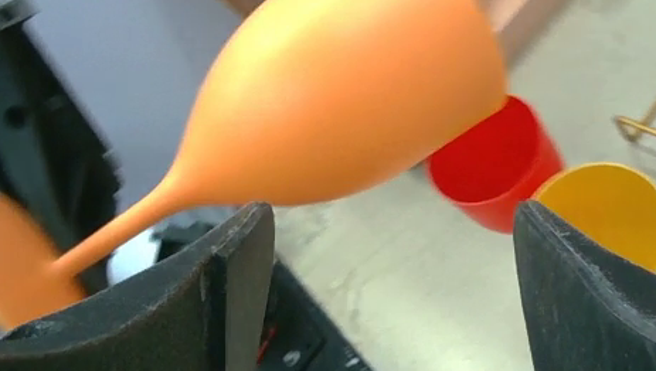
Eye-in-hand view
Relative to the camera, the point at (641, 336) sits at a depth of 0.07 meters.
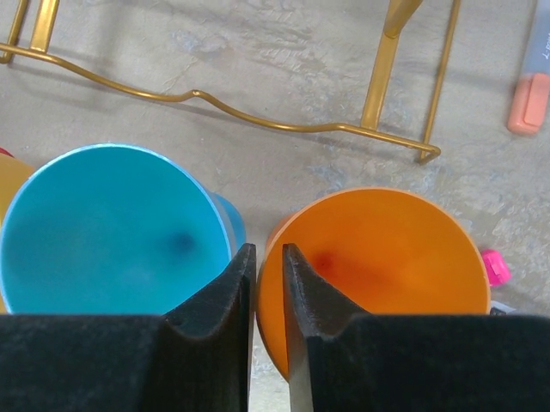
Relative to the camera, the point at (82, 85) sits at a depth of 0.30 meters.
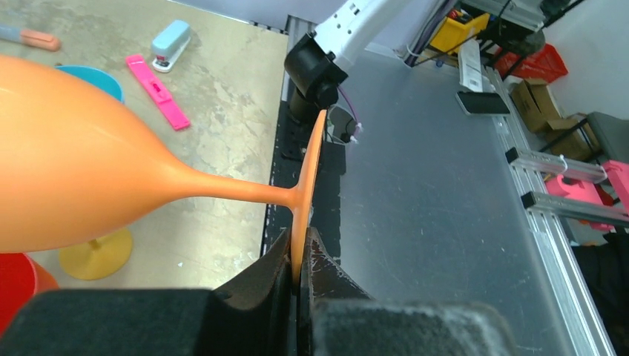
Relative to the camera, the point at (481, 205) sits at a depth of 0.60 meters.
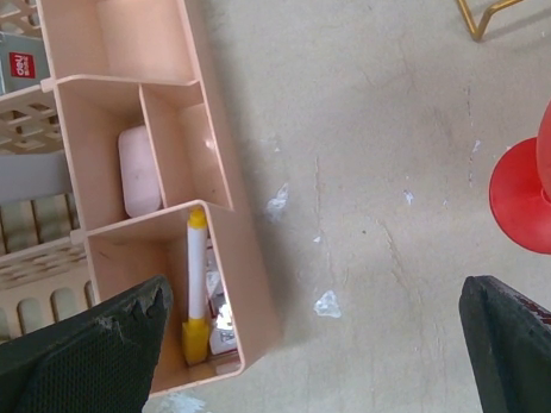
Relative to the camera, the point at (182, 107) sits at a depth of 0.33 meters.
